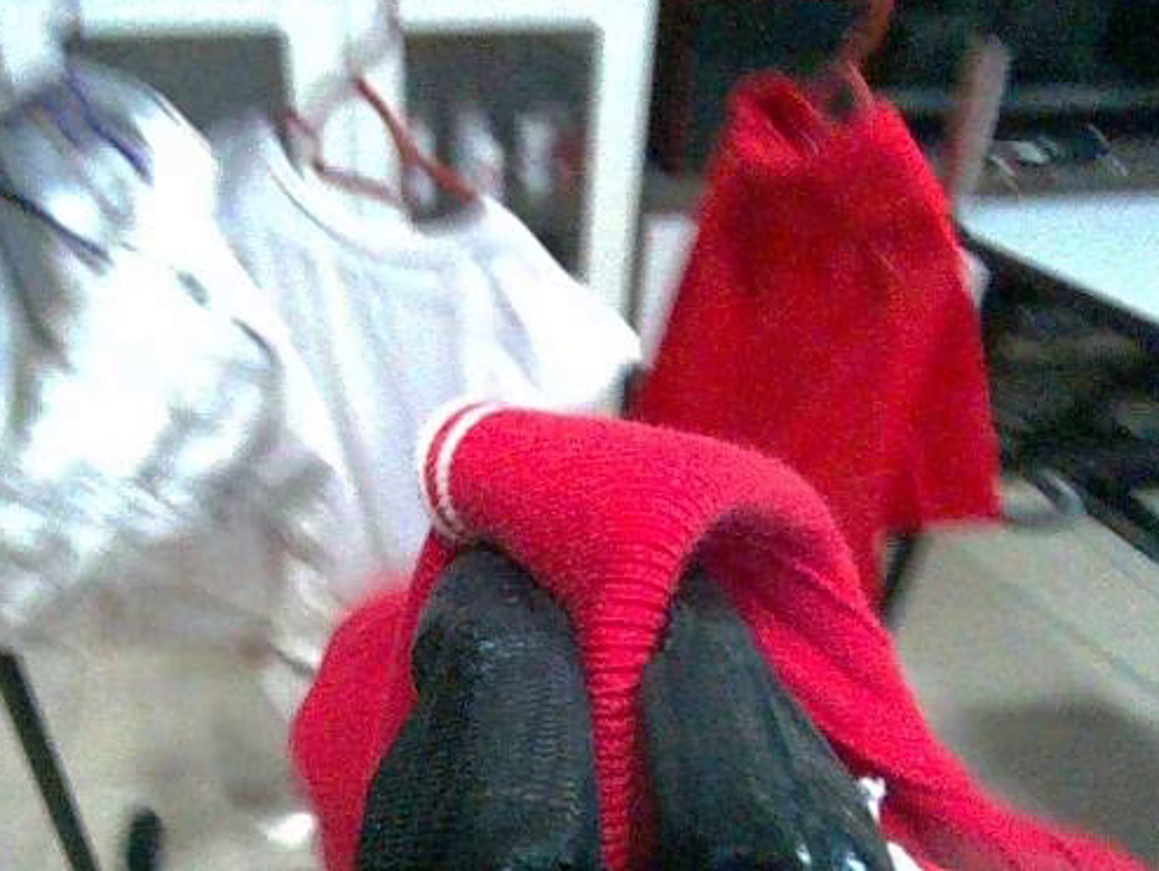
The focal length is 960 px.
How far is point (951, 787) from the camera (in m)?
0.101
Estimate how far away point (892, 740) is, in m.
0.099
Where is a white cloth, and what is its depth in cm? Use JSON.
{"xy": [109, 466], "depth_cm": 47.5}
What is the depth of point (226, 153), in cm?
58.7
